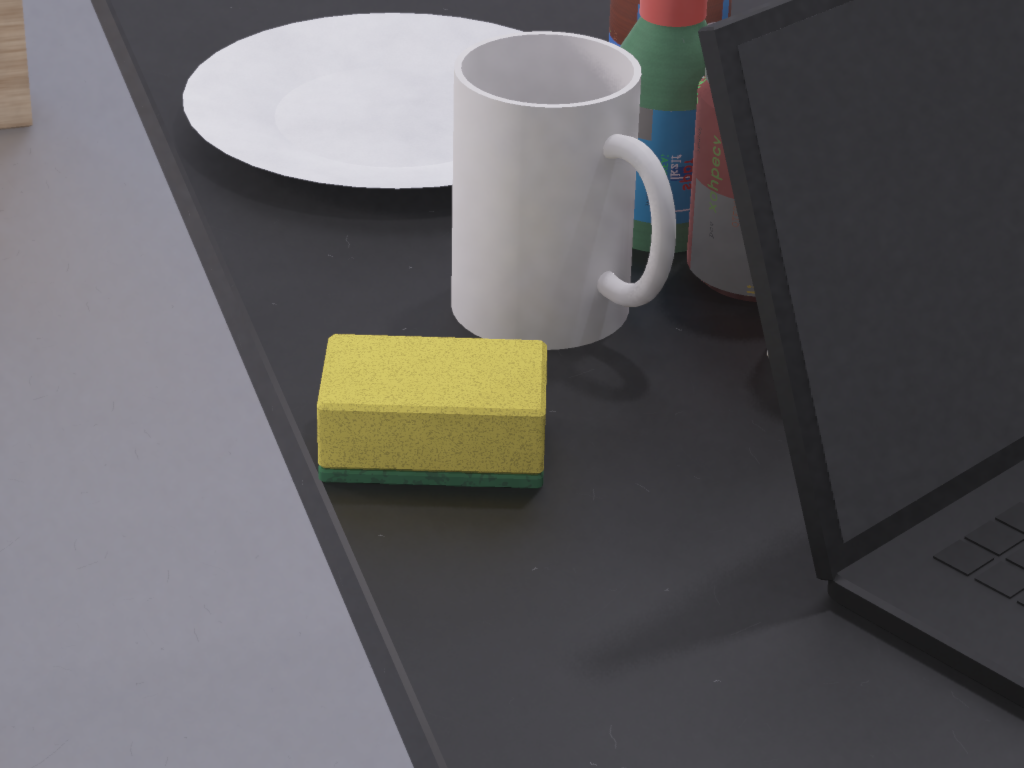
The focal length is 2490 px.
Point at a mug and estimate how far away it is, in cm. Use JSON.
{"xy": [551, 190], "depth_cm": 103.2}
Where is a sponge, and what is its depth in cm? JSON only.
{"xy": [432, 411], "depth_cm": 96.0}
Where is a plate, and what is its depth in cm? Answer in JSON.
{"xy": [339, 98], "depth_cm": 127.9}
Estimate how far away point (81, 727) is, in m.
2.329
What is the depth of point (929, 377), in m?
0.940
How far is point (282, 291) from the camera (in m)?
1.111
